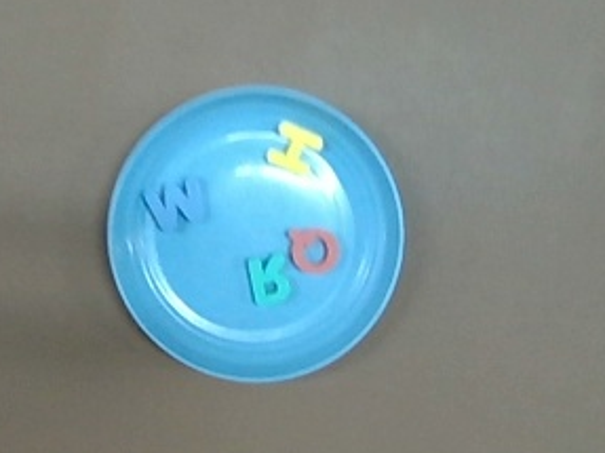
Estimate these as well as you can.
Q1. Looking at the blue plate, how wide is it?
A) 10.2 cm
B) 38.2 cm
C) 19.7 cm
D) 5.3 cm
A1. C

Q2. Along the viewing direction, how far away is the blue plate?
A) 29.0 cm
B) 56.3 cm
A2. B

